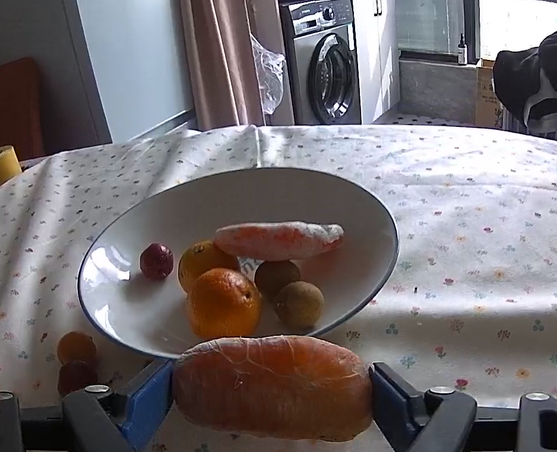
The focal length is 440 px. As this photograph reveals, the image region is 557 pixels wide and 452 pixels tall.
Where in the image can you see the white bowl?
[117,242]

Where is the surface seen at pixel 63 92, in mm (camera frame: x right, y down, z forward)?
(-559, -359, 1028)

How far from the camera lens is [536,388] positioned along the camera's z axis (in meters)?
0.19

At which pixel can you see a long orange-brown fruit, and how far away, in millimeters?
[275, 385], 118 millimeters

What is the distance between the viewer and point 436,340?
0.756ft

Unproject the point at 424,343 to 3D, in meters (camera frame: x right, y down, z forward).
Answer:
(0.081, 0.064, 0.231)

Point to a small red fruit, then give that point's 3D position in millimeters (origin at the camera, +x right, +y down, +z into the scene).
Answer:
(157,261), at (-83, 23, 295)

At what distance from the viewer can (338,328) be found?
0.25 m

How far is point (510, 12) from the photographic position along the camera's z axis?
2.18 meters

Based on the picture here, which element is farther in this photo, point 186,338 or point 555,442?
point 186,338

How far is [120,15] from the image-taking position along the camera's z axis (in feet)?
3.23

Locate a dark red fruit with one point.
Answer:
(76, 376)

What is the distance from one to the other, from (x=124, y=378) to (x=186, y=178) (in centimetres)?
26.2

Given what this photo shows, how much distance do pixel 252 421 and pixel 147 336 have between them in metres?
0.15

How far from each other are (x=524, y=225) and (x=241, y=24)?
1175 millimetres

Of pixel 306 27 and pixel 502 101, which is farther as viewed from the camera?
pixel 306 27

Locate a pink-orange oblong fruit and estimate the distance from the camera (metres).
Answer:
[279,240], 0.253 metres

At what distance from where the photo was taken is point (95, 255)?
285 mm

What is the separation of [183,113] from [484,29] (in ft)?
6.85

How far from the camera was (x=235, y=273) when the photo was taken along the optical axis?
237 mm

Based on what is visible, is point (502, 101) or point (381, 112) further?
point (381, 112)

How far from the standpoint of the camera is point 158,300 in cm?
28.3
